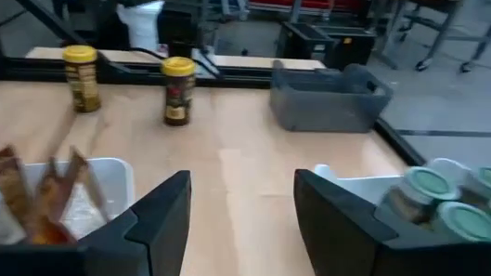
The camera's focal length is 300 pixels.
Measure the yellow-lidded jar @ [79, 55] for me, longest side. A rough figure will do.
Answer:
4 inches
